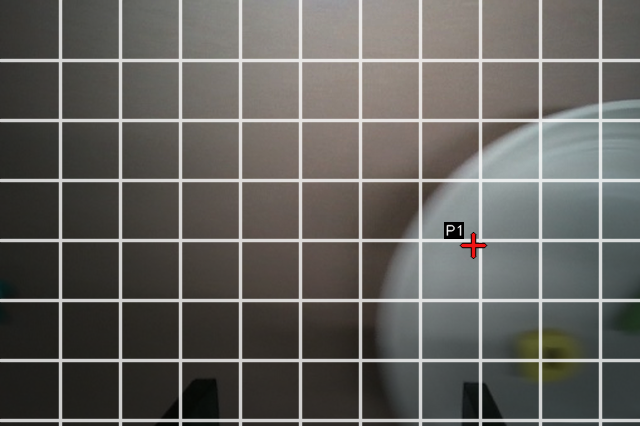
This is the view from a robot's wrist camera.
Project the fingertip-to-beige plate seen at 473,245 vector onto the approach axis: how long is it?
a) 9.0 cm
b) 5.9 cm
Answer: b) 5.9 cm
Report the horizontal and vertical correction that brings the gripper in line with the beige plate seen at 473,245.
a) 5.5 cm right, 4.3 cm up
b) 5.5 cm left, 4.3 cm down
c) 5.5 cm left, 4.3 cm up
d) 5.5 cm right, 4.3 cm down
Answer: a) 5.5 cm right, 4.3 cm up
